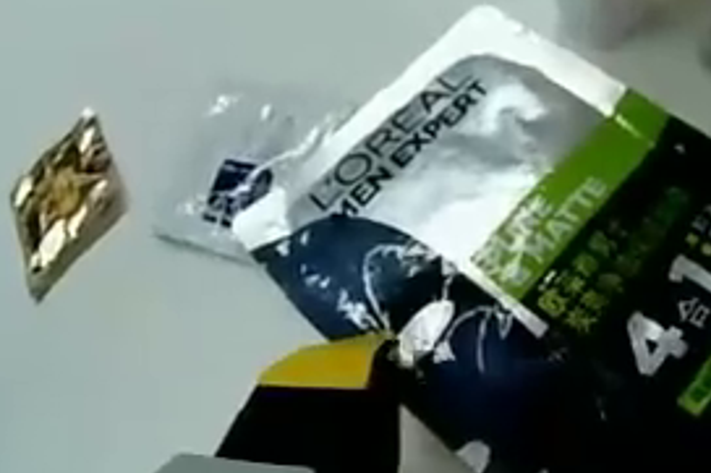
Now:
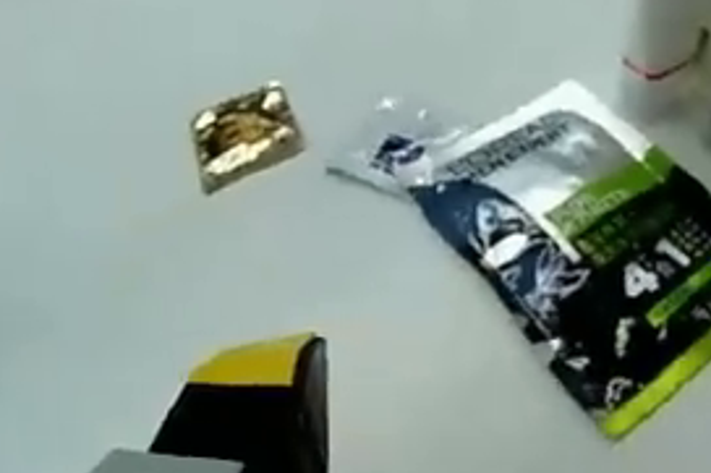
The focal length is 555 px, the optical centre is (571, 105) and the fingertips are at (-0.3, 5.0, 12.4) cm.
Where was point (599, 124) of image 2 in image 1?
[535, 67]
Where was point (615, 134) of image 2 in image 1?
[564, 80]
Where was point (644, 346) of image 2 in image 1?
[685, 453]
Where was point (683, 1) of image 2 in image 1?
out of view
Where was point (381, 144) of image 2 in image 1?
[214, 179]
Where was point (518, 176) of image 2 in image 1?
[419, 192]
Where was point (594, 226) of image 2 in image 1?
[560, 260]
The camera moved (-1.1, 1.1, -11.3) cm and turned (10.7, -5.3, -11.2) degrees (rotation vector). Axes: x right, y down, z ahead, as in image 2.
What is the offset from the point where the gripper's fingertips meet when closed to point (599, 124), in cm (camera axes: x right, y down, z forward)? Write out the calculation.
Match in image 1: (535, 67)
Lens distortion: small
With the camera's turn undone = (535, 67) rotated by (-10.7, 5.3, 11.2) degrees = (584, 169)
Disparity in y = 169 - 124 = 45 px
Pixels from centre = 169 - 105 = 64 px
Depth = (focal length * move down - pixels from centre * move ahead) / disparity = (555 * 1.1 - 64 * (-11.3)) / 45 = (610.5 - (-723.2)) / 45 = 1333.7 / 45 = 29.6 cm
Right of the camera = (x - centre x) * depth / focal length = (599 - 571) * 29.6 / 555 = 1.5 cm
Down from the camera = (y - centre y) * depth / focal length = (124 - 105) * 29.6 / 555 = 1.0 cm
From the fingertips = (right, down, depth) - fingertips = (1.5, 1.0, 29.6) - (-0.3, 5.0, 12.4) = (1.8, -4.0, 17.2) cm
Between the fingers? no
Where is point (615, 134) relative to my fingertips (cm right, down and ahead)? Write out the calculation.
Match in image 1: (564, 80)
Lens distortion: small
With the camera's turn undone = (564, 80) rotated by (-10.7, 5.3, 11.2) degrees = (610, 188)
Disparity in y = 188 - 134 = 54 px
Pixels from centre = 188 - 105 = 83 px
Depth = (focal length * move down - pixels from centre * move ahead) / disparity = (555 * 1.1 - 83 * (-11.3)) / 54 = (610.5 - (-937.9)) / 54 = 1548.4 / 54 = 28.7 cm
Right of the camera = (x - centre x) * depth / focal length = (615 - 571) * 28.7 / 555 = 2.3 cm
Down from the camera = (y - centre y) * depth / focal length = (134 - 105) * 28.7 / 555 = 1.5 cm
From the fingertips = (right, down, depth) - fingertips = (2.3, 1.5, 28.7) - (-0.3, 5.0, 12.4) = (2.6, -3.5, 16.3) cm
Between the fingers? no
